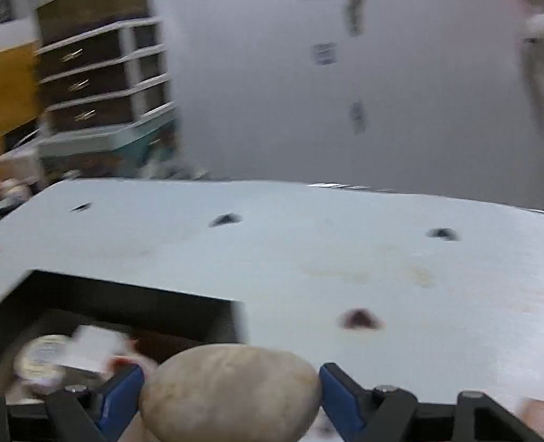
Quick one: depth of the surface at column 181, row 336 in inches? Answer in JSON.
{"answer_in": 10.7}
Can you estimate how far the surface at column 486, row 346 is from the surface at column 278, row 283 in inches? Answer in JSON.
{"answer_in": 7.7}
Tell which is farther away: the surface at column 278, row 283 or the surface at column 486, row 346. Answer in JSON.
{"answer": "surface at column 278, row 283"}
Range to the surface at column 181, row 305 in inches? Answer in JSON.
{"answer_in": 10.0}
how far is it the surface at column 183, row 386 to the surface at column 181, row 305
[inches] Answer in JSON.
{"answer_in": 5.9}
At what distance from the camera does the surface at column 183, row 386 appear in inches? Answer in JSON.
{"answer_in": 4.3}
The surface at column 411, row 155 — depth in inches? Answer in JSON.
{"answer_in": 40.0}
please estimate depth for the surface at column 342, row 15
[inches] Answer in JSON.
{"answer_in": 35.5}
